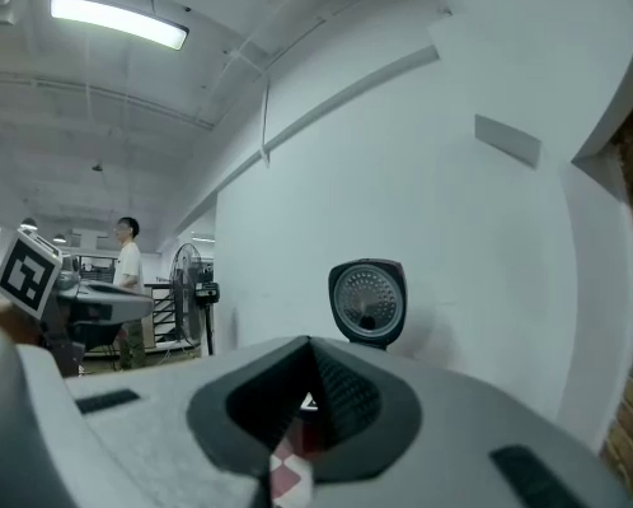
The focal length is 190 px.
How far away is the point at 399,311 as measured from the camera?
1.711ft

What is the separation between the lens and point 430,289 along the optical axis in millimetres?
625

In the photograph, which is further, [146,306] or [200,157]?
[200,157]

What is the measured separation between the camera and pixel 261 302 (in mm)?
1278

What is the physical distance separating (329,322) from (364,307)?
0.349 metres

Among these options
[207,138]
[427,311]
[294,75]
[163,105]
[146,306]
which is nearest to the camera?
[146,306]

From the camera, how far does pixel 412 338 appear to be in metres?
0.648

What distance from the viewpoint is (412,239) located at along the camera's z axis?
0.676 m

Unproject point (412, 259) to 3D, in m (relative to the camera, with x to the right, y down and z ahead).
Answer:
(0.358, 0.021, 0.674)

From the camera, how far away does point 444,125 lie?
583 mm

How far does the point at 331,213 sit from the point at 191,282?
1150 millimetres

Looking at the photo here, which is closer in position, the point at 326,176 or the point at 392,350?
the point at 392,350

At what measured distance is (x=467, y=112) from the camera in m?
0.519

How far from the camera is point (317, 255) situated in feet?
3.207

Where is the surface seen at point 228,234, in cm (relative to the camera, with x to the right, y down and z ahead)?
(-83.9, -17.7, 171.3)

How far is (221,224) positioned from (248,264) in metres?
0.733

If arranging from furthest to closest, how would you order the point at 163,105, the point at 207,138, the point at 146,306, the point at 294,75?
the point at 207,138, the point at 163,105, the point at 294,75, the point at 146,306

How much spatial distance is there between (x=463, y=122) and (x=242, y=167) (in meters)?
1.634

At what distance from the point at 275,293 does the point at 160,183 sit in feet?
14.508

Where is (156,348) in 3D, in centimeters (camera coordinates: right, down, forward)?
(-234.2, 142.2, 218.4)

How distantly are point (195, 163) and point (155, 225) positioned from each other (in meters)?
2.912

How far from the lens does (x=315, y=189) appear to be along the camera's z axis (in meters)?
1.012

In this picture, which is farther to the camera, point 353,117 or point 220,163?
point 220,163
